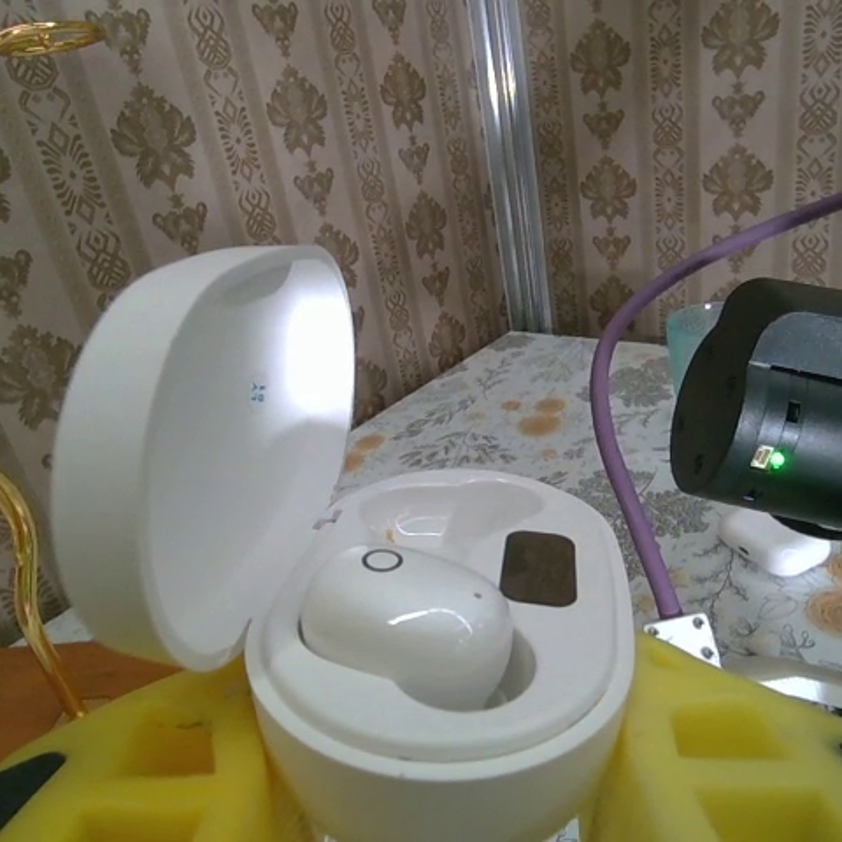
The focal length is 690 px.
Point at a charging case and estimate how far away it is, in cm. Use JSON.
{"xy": [242, 500], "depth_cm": 8.1}
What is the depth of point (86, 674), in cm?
39.9
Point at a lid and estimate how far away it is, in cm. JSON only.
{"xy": [234, 363], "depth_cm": 8.1}
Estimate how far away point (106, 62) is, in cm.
47.5
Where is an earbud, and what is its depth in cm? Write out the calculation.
Location: (402, 614)
Opposite edges: (314, 576), (506, 662)
Apparent size = √((506 - 314)² + (662 - 576)²) = 210 px
Physical size ≈ 2.0 cm
Distance from the camera = focal length × physical size / apparent size = 690 × 2.0 / 210 = 6.6 cm
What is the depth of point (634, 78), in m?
0.701
